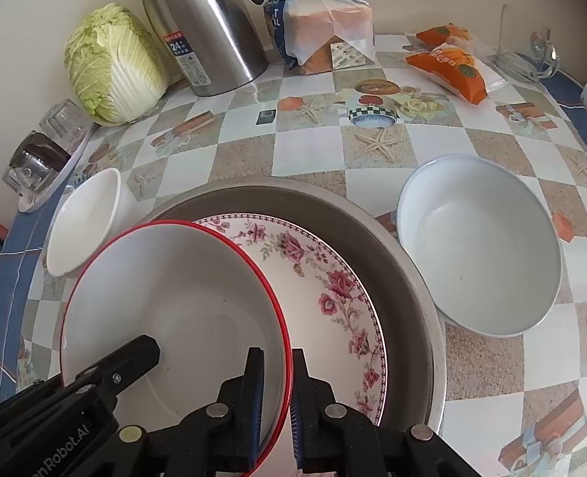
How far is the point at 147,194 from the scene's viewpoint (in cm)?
28.8

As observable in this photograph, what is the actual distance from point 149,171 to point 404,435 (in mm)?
353

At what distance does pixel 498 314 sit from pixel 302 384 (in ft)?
0.473

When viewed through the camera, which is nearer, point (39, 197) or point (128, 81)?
point (128, 81)

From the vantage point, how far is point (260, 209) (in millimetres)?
169

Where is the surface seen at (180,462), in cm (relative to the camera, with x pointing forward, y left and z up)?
(4.5, 2.6, -5.1)

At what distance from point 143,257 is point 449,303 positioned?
0.597 ft

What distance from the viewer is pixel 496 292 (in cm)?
15.1

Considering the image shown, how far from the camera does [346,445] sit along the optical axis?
0.182 ft

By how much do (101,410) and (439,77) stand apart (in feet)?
1.330

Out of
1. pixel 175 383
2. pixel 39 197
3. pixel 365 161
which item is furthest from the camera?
pixel 39 197

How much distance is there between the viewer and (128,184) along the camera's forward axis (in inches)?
12.21

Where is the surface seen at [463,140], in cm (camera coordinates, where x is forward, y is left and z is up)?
(23.1, -16.8, 10.4)

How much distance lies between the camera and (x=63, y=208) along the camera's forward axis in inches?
9.10

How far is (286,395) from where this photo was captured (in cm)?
8.0

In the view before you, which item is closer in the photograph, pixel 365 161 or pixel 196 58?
pixel 365 161

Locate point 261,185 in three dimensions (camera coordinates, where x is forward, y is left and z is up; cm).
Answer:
(17.1, 1.9, 3.3)

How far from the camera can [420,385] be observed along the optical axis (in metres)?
0.102

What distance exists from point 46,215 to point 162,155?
0.920ft

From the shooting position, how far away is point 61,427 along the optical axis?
2.03 inches

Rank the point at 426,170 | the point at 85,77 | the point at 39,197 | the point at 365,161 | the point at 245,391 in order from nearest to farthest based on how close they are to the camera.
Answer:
the point at 245,391 → the point at 426,170 → the point at 365,161 → the point at 85,77 → the point at 39,197

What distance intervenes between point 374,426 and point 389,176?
204 mm

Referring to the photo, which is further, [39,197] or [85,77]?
[39,197]
